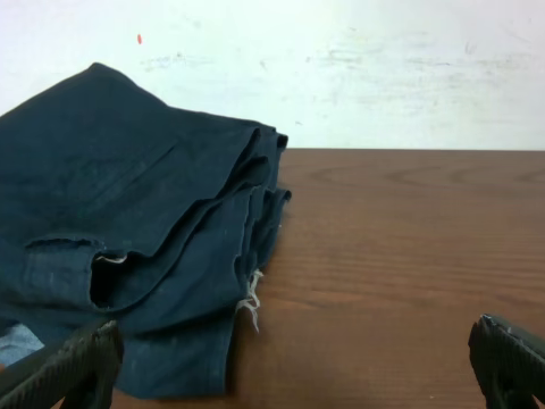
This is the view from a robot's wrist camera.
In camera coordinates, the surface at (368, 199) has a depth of 0.47 metres.
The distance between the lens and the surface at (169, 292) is 0.21 metres.
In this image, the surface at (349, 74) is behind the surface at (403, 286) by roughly 0.20 metres.
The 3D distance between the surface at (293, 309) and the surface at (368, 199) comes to 0.21 metres.
